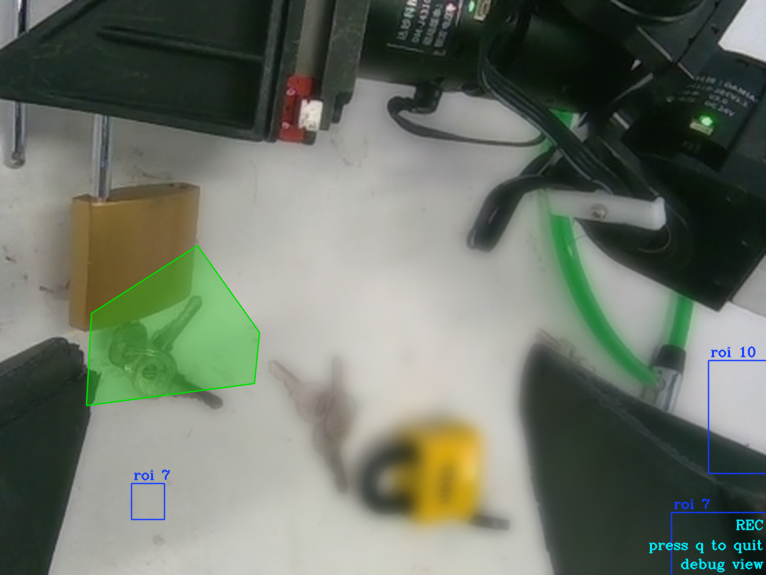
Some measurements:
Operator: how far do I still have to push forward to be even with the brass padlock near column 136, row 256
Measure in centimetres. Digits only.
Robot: 8.4
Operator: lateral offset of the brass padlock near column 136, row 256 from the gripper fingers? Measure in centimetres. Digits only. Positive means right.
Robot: -6.2
